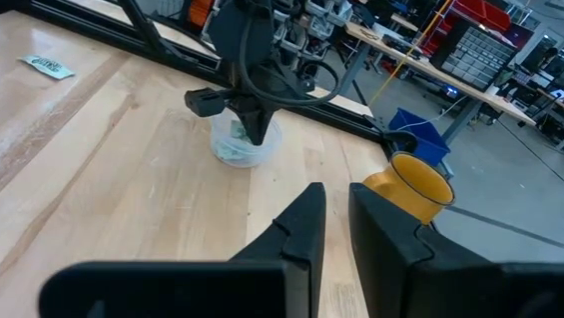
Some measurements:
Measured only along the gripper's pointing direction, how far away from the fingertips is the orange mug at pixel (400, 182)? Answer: 0.304 meters
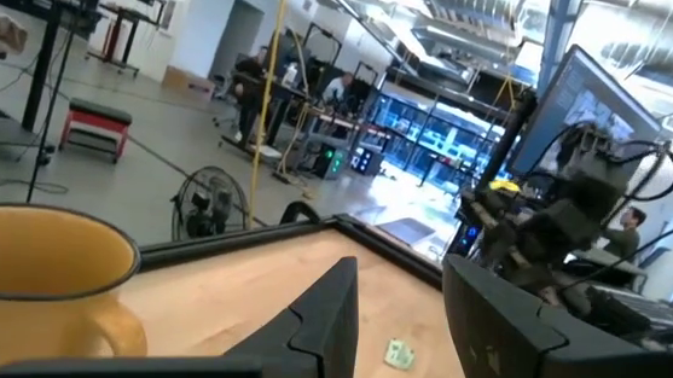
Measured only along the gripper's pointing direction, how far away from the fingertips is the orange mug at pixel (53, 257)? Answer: 0.143 meters
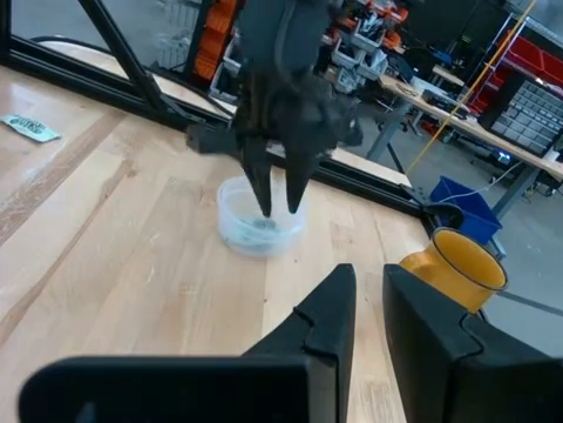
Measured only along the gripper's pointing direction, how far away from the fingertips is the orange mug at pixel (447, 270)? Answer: 0.299 meters
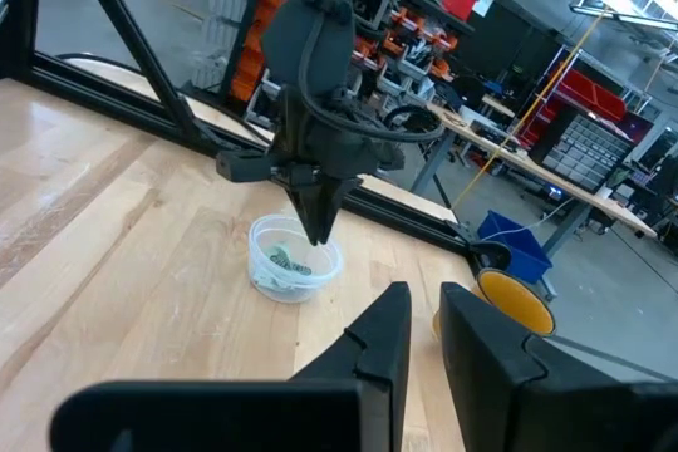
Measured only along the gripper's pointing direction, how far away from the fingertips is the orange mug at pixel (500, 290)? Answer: 0.364 meters
